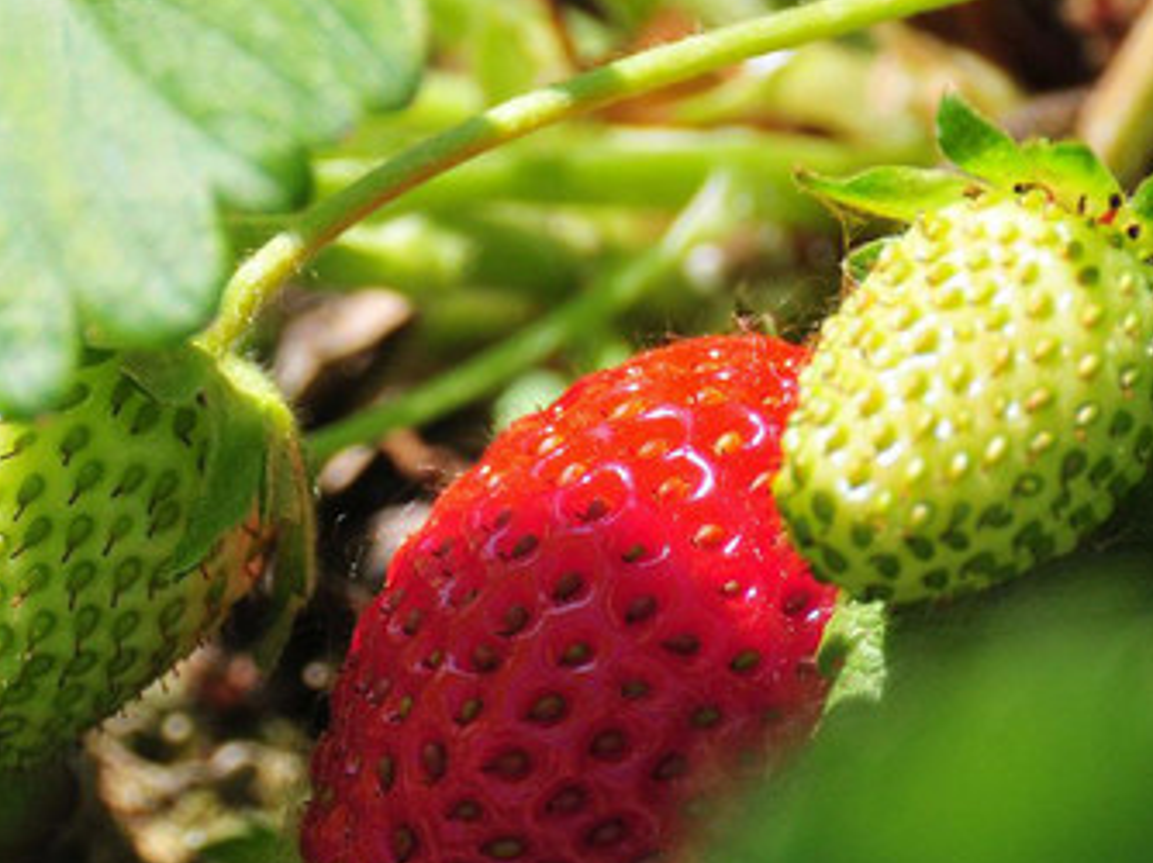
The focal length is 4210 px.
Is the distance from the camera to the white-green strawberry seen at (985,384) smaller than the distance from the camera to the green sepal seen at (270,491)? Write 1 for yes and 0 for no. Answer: 1
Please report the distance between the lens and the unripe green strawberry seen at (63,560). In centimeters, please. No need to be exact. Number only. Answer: 18
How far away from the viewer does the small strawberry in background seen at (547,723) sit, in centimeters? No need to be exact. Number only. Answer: 19
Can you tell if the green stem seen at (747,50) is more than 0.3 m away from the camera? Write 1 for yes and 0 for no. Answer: 0
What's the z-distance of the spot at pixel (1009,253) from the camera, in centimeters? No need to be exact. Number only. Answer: 17
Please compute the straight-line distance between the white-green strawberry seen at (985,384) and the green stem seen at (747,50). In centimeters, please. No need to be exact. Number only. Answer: 3
